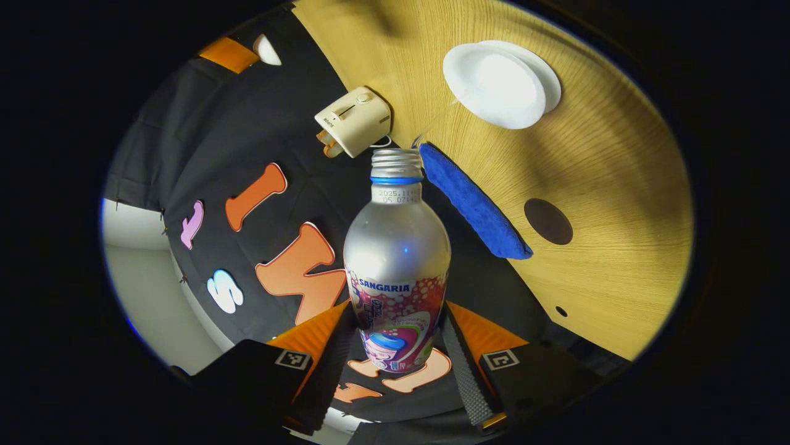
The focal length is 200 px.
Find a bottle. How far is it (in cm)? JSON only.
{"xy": [396, 252], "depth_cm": 9.2}
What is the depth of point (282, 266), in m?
0.612
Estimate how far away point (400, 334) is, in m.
0.106
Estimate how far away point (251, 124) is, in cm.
43.8
